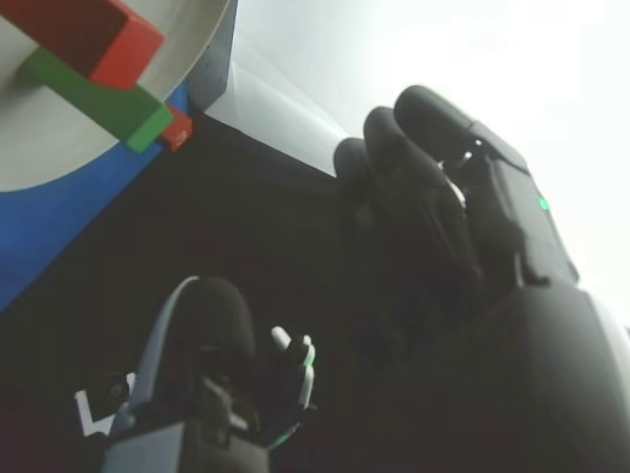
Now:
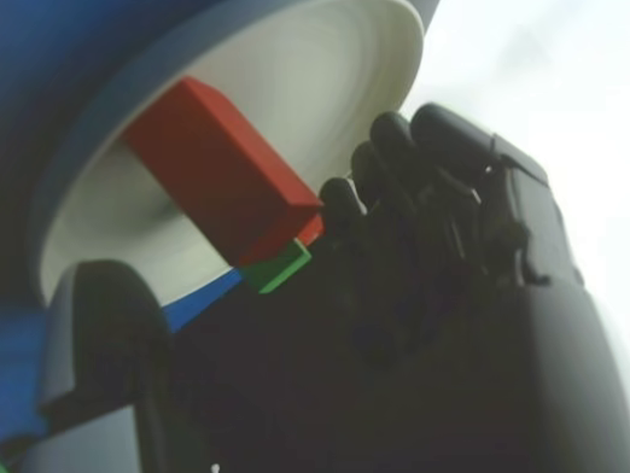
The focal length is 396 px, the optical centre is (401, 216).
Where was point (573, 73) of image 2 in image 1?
out of view
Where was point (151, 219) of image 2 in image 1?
[5, 91]
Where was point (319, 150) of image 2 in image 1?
[167, 29]
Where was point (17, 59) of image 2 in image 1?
out of view
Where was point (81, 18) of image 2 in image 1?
out of view
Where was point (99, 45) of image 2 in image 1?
out of view
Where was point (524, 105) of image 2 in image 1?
out of view
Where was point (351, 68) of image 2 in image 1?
out of view
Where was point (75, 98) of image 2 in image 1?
out of view
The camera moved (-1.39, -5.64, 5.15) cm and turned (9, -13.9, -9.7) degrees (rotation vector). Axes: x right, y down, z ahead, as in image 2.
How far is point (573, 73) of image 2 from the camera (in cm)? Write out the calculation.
Same point in image 1: out of view, so can't triangulate
Depth by eye ~ 24.0 cm
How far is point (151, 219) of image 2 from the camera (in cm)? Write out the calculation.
Same point in image 1: (5, 91)
Lens distortion: too large to triangulate
Depth by eye ~ 18.7 cm
